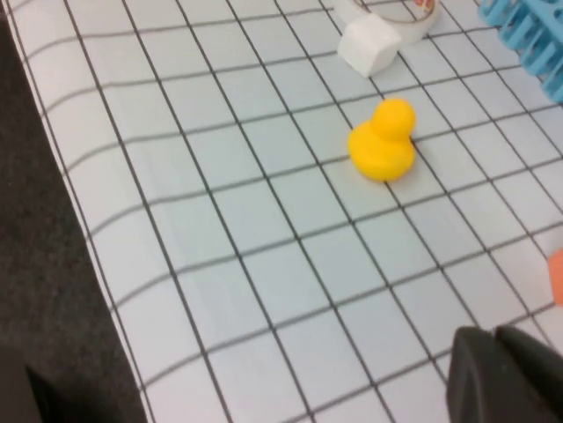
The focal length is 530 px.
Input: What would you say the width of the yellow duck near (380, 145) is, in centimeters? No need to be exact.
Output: 4
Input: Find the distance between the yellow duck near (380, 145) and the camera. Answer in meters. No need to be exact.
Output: 0.34
